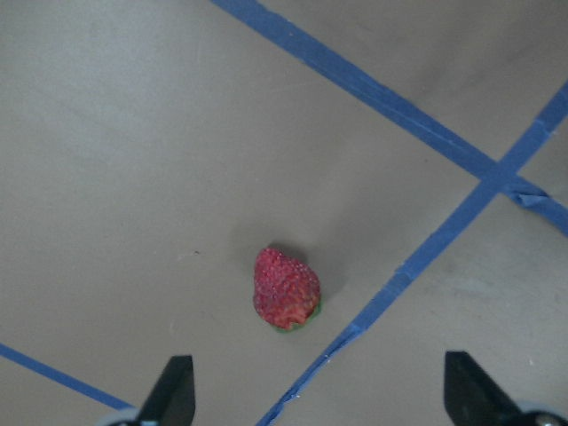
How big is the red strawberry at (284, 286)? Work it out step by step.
Physical size ≈ 3.1 cm
Edges: (267, 321), (298, 260)
Size in pixels = sqrt((298 - 267)^2 + (321 - 260)^2) = 68 px
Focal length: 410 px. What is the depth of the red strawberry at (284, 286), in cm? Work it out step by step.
Distance from the camera = focal length * physical size / size in pixels = 410 * 3.1 / 68 = 18.7 cm
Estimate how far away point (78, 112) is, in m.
0.18
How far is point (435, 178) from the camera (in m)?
0.18
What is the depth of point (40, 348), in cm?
24.3
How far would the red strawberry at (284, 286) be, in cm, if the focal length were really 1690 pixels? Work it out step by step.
Distance from the camera = focal length * physical size / size in pixels = 1690 * 3.1 / 68 = 77.0 cm
